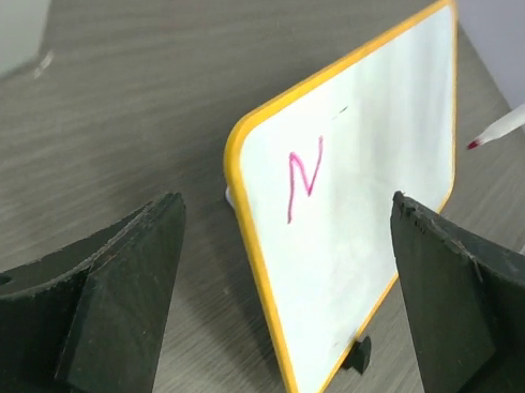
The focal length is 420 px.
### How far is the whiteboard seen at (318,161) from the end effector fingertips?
0.094m

